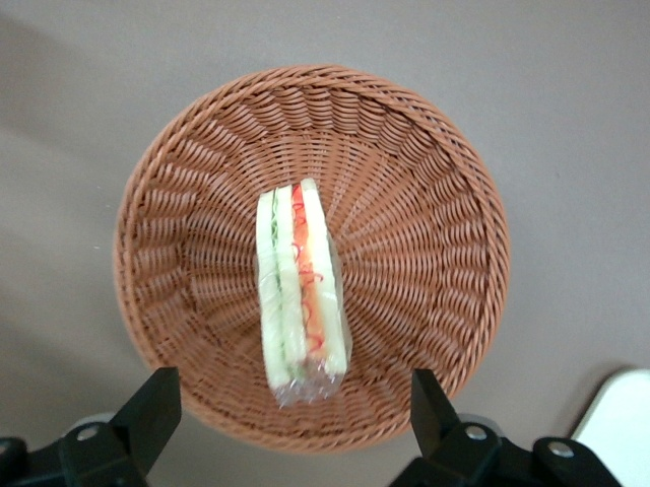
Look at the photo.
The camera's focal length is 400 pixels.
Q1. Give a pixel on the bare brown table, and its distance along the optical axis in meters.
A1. no bare brown table visible

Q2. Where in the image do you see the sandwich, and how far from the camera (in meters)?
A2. 301,289, 0.244 m

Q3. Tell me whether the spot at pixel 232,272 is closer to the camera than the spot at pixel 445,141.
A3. no

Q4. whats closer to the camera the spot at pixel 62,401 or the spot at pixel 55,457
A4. the spot at pixel 55,457

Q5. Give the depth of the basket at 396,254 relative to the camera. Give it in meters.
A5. approx. 0.327 m

